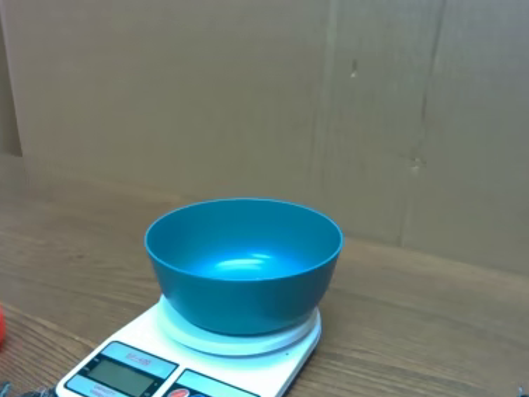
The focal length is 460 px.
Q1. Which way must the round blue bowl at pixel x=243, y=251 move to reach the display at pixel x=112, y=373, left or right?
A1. left

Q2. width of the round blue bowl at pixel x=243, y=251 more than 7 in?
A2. No

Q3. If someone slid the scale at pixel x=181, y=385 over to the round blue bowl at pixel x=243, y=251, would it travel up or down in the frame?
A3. up

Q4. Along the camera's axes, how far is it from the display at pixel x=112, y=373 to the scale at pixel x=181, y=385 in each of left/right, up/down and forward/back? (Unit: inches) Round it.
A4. right 2, then down 0, then back 0

